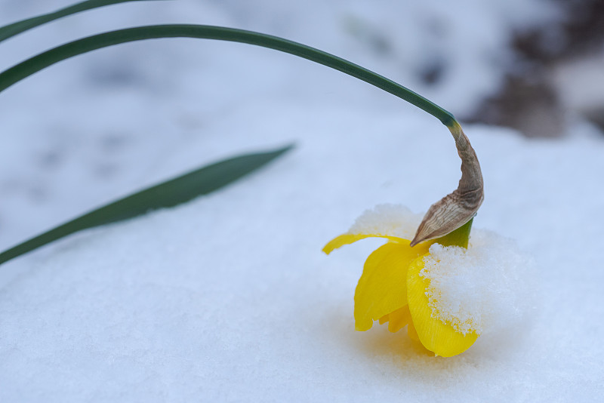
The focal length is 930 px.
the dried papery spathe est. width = 1.3 cm
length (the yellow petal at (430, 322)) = 3.7 cm
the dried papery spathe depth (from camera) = 36.6 cm
